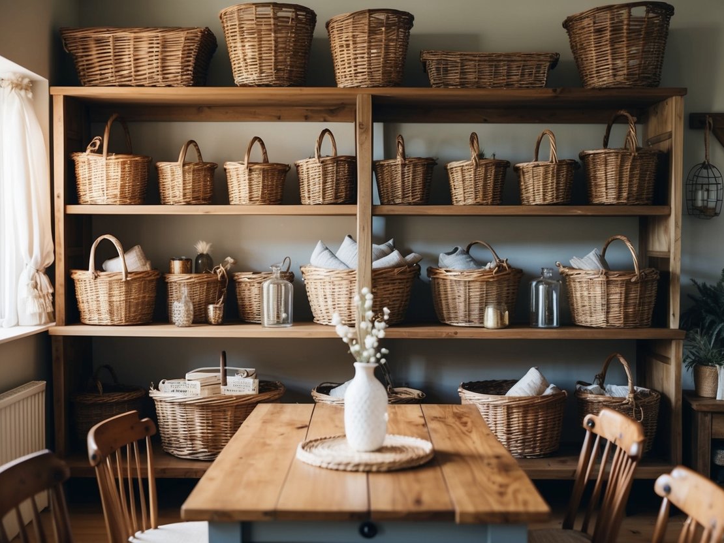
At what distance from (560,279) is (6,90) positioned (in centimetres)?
282

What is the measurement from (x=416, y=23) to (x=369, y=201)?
1.08 m

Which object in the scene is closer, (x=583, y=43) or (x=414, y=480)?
(x=414, y=480)

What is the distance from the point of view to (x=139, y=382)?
396 centimetres

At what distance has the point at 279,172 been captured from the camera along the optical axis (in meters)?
3.55

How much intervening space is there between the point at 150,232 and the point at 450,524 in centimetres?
269

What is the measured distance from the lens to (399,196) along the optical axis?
3525 mm

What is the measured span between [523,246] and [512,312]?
45 centimetres

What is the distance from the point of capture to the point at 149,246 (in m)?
3.94

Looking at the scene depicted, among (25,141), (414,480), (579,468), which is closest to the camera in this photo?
(414,480)

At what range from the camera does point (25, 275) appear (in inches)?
134

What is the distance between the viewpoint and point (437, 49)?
12.8 ft

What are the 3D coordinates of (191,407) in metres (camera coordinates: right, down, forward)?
(-0.78, 0.62, 3.39)

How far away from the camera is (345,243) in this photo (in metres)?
3.64

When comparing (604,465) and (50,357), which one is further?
(50,357)

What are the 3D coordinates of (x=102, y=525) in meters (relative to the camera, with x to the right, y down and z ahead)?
(-1.16, 1.13, 3.32)

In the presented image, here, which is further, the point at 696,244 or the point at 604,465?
the point at 696,244

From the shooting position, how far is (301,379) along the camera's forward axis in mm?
3936

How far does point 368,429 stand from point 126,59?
2.32m

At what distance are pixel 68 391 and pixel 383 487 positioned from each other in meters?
2.31

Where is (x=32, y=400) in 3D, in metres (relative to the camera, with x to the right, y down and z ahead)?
(-1.45, 0.57, 3.28)

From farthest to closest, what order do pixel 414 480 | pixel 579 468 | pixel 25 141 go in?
pixel 25 141 → pixel 579 468 → pixel 414 480

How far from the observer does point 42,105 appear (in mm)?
3549
